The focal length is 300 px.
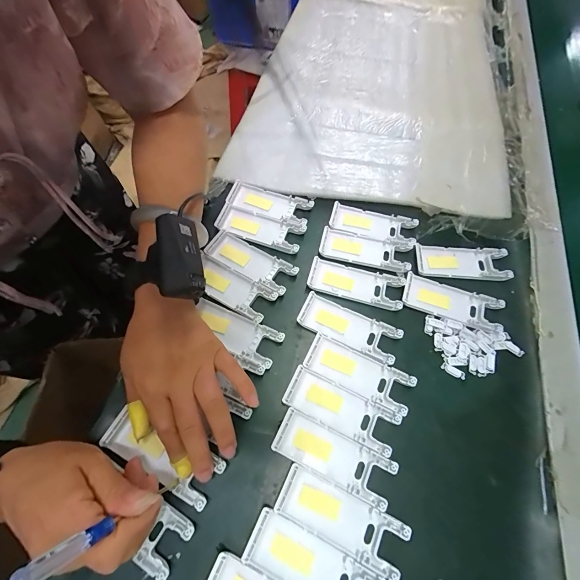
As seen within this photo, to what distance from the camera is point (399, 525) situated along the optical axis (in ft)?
0.811

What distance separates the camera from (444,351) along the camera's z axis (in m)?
0.316

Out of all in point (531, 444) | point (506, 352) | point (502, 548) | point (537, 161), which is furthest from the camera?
point (537, 161)

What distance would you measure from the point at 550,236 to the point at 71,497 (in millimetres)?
529

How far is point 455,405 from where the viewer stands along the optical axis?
11.67 inches

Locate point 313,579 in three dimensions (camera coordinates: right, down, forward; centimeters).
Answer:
(1.8, 22.8, 24.0)

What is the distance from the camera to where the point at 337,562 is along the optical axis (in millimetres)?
243

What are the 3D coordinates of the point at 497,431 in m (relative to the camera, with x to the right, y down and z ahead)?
(0.195, 0.132, 0.285)

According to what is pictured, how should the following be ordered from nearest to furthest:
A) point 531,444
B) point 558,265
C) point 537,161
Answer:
point 531,444 < point 558,265 < point 537,161

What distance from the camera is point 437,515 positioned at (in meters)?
0.257

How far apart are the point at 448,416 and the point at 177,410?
0.249m

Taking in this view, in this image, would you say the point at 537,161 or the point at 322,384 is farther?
the point at 537,161

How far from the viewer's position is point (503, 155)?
1.381ft

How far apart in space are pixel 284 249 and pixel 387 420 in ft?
0.688

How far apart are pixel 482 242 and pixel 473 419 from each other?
8.20 inches

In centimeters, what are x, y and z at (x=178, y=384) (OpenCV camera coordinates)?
(-9.2, 7.8, 25.2)

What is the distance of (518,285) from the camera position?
0.343 meters

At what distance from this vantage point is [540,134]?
17.54 inches

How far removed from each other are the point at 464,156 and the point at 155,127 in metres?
0.390

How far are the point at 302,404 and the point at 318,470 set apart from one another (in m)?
0.057

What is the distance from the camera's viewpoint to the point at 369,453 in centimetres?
27.2
